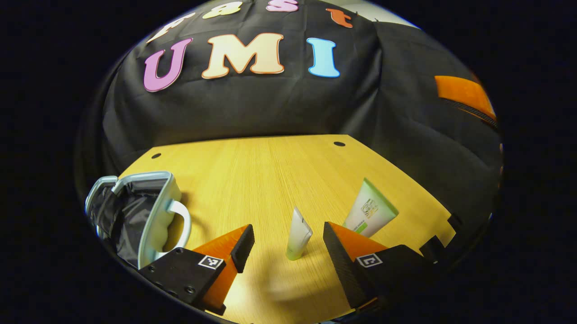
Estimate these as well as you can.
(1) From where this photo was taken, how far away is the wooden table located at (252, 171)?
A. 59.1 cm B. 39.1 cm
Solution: B
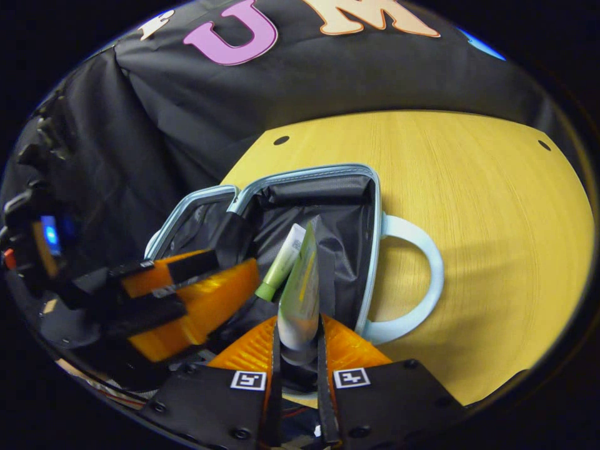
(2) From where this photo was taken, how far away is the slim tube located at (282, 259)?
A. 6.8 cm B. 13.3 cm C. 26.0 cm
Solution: C
